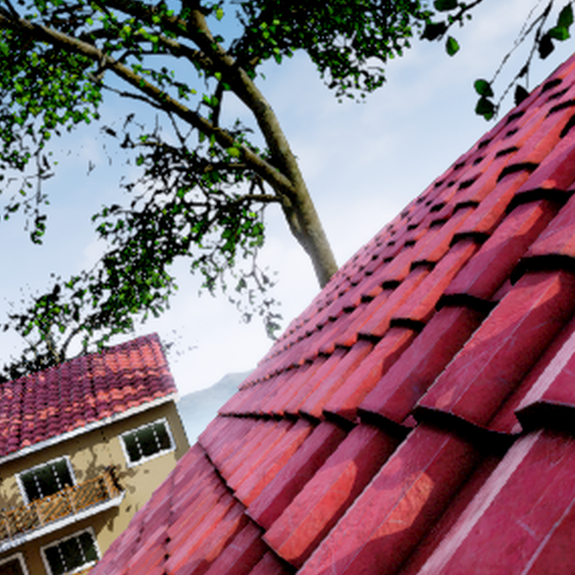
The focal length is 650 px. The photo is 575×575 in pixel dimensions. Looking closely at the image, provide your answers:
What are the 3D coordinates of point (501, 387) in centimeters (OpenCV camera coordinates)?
(47, 22, 139)

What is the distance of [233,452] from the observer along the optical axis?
14.7ft

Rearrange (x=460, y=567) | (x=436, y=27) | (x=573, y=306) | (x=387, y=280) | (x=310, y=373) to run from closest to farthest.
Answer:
(x=460, y=567), (x=573, y=306), (x=387, y=280), (x=310, y=373), (x=436, y=27)

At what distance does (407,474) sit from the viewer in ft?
4.59

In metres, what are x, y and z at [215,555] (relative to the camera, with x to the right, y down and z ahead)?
(-0.30, 1.15, 2.81)

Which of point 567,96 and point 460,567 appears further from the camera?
point 567,96

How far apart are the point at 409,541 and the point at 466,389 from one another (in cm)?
35

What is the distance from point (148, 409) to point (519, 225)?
26.8m

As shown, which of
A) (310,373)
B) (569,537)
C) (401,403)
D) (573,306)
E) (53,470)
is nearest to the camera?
(569,537)

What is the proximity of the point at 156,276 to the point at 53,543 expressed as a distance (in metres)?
11.2

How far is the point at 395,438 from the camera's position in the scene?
74.2 inches

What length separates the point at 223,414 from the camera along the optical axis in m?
9.11

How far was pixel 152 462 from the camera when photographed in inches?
1072

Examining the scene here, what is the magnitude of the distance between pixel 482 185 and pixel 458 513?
8.02ft

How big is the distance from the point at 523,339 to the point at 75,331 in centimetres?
5639

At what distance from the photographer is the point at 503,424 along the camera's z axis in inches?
51.4

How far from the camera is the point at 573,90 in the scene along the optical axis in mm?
3002

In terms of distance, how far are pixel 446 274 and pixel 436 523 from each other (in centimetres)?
150

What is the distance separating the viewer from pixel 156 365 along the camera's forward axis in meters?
29.8

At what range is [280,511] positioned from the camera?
234cm

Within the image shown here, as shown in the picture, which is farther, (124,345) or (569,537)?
(124,345)

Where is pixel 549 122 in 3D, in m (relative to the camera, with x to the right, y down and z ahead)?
(1.24, -0.77, 2.95)

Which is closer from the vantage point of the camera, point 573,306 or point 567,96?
point 573,306
